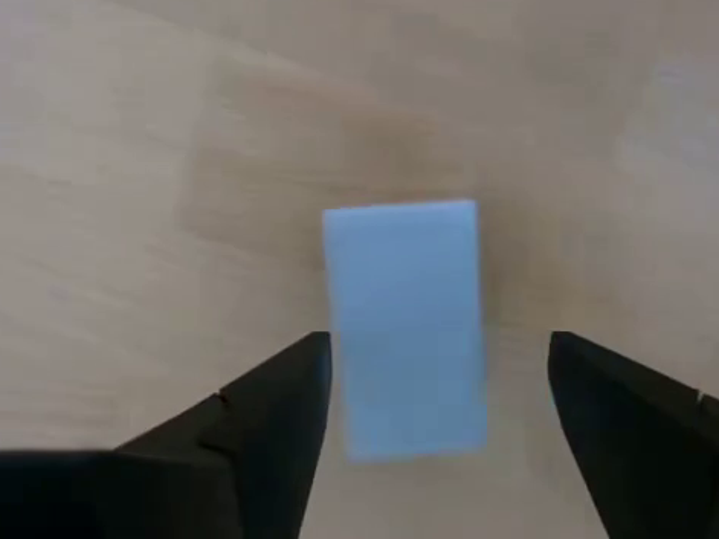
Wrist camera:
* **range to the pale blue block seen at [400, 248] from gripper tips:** 25 millimetres
